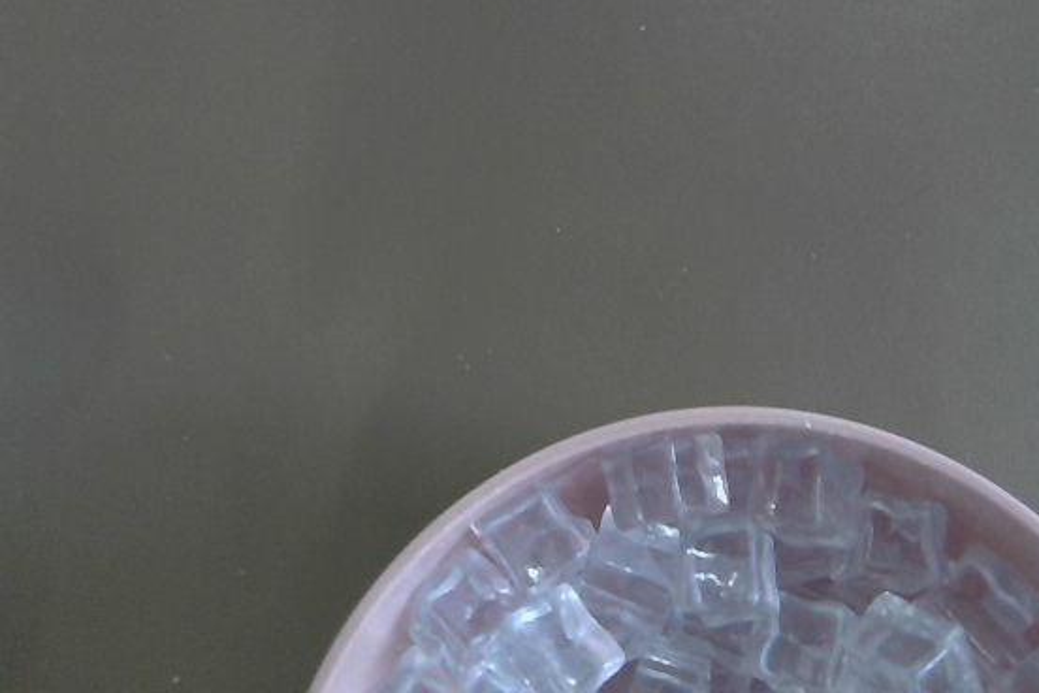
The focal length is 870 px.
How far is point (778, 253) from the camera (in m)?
0.29
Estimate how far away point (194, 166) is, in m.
0.30
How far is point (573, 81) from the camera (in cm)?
30.2
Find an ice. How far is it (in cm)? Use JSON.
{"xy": [533, 541], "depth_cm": 22.1}
